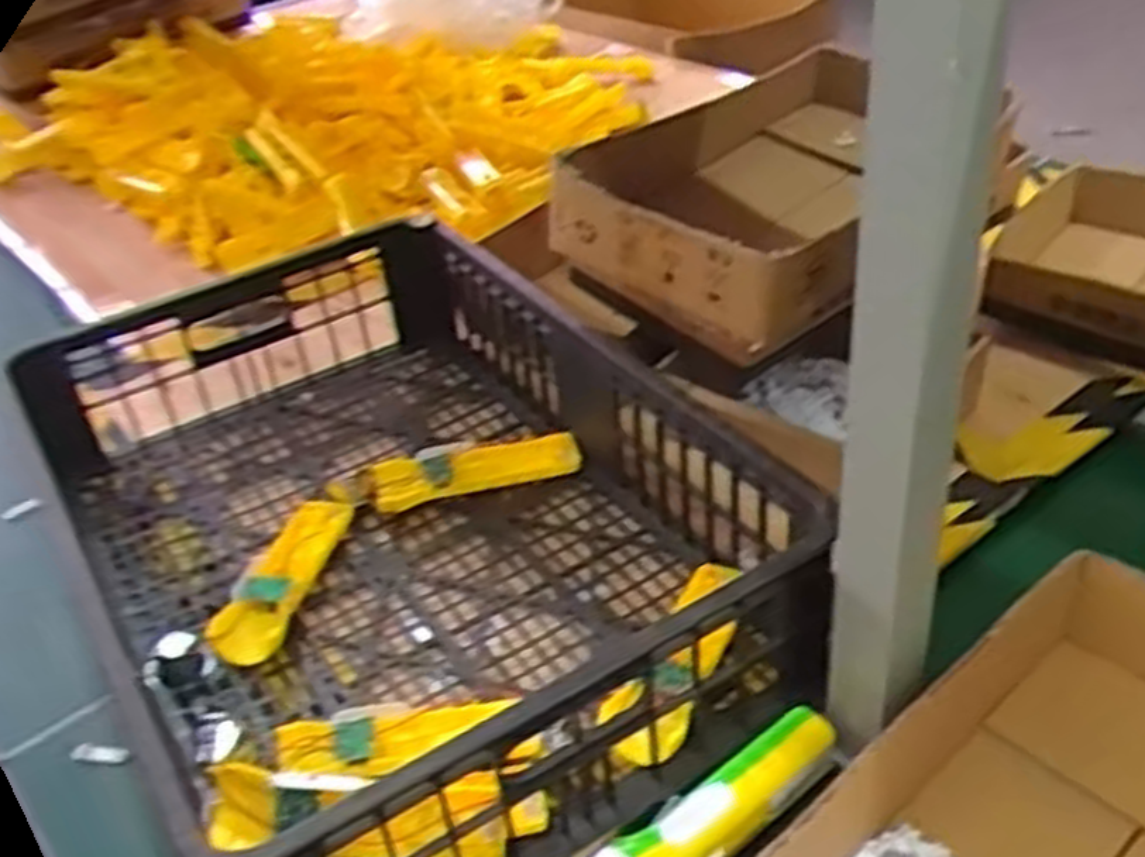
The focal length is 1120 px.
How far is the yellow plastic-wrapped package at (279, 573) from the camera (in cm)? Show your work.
Opposite edges: (338, 500), (225, 662)
Physical size ≈ 14.7 cm
Size in the image = √((338 − 225)² + (662 − 500)²) = 198 px
Distance from the camera = focal length × physical size ÷ size in the image = 1120 × 14.7 ÷ 198 = 83.2 cm
